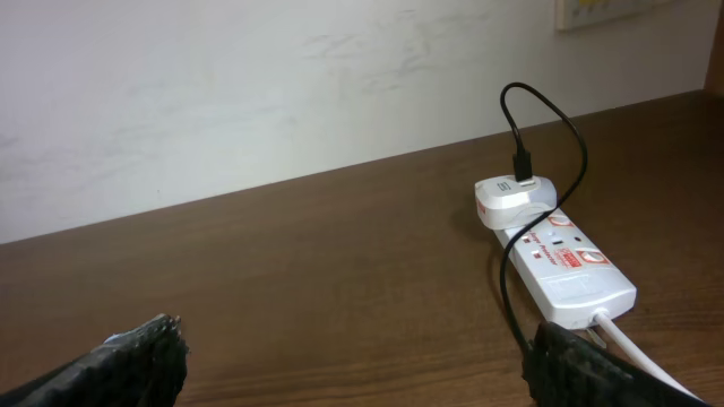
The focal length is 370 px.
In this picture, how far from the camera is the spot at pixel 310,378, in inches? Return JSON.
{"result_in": 11.3}
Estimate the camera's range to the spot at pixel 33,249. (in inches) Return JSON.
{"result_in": 24.6}
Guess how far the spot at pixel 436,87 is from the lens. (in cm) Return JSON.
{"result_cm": 57.6}
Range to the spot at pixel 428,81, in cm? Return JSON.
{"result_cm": 57.1}
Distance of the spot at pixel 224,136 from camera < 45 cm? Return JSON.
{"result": false}
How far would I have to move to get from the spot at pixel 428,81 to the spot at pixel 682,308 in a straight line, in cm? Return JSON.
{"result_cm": 42.4}
